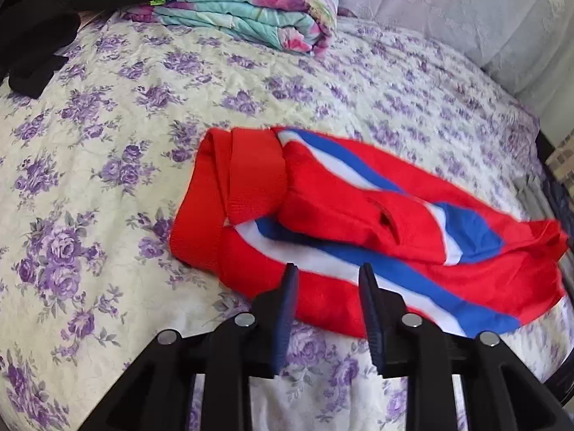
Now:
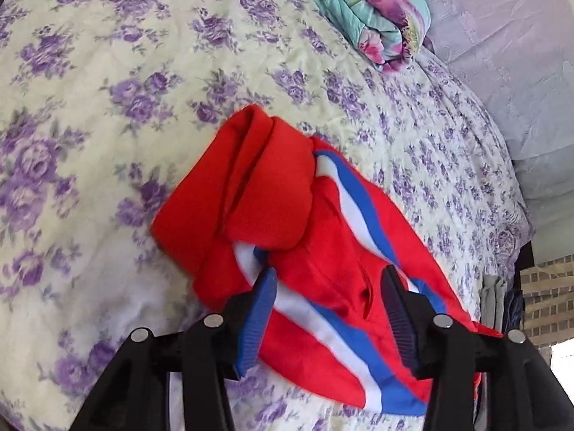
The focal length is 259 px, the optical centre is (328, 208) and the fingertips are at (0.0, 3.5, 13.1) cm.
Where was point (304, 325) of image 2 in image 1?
[333, 275]
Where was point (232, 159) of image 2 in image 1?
[215, 175]
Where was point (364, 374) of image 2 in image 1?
[427, 306]
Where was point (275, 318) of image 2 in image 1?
[303, 278]
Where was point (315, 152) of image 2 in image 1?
[274, 135]
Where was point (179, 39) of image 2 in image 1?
[133, 116]
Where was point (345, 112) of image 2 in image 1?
[296, 100]
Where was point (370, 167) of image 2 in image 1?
[343, 132]
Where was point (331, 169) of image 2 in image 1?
[291, 140]
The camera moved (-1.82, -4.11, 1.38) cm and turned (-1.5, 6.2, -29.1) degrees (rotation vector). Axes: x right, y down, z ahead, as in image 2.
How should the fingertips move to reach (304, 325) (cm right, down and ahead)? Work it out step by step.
Match in image 1: (333, 275)
Lens distortion: too large to triangulate
Estimated depth: about 14.8 cm
Right of the camera: about -1.5 cm
Down from the camera: about 7.2 cm
From the fingertips = (right, down, depth) - fingertips = (-1.5, 7.2, 14.8) - (0.0, 3.5, 13.1) = (-1.5, 3.7, 1.7) cm
Would closing now pinch that exact spot? no
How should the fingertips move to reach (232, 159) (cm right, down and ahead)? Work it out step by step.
Match in image 1: (215, 175)
Lens distortion: too large to triangulate
Estimated depth: about 14.4 cm
Right of the camera: about -5.7 cm
Down from the camera: about -2.9 cm
From the fingertips = (right, down, depth) - fingertips = (-5.7, -2.9, 14.4) - (0.0, 3.5, 13.1) = (-5.7, -6.4, 1.3) cm
Would closing now pinch that exact spot? no
